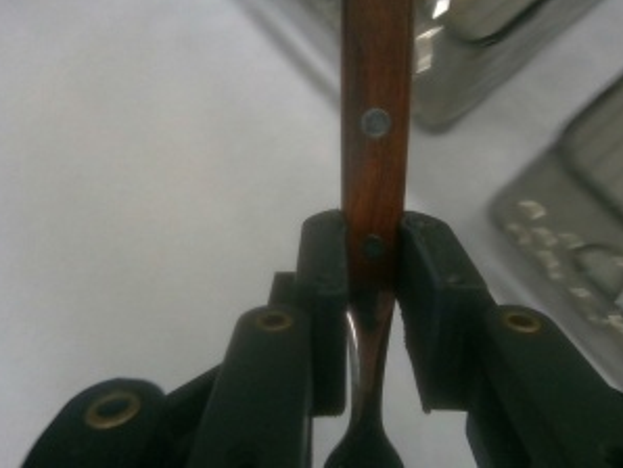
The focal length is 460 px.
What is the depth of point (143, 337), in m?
0.197
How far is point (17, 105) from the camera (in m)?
0.221
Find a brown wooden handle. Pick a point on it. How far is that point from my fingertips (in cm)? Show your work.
Where the fingertips would meet: at (367, 244), depth ≈ 11.2 cm
Brown wooden handle: at (377, 21), depth ≈ 7.4 cm
Forward = object depth − fingertip depth = 7.4 − 11.2 = -3.8 cm
Right of the fingertips ≈ -0.1 cm
Down from the fingertips ≈ -3.9 cm
Straight-line distance = √(forward² + right² + down²) = √((-3.8)² + (-0.1)² + (-3.9)²) = 5.4 cm
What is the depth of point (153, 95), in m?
0.219
